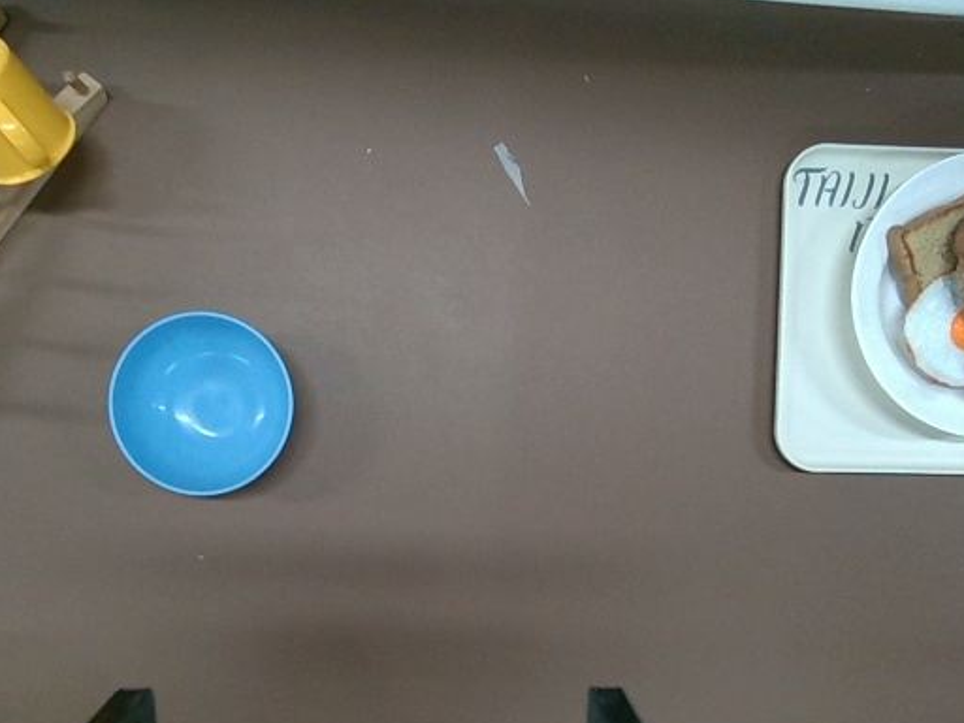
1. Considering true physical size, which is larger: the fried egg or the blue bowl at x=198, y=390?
blue bowl
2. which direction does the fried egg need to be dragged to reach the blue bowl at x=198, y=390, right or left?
left
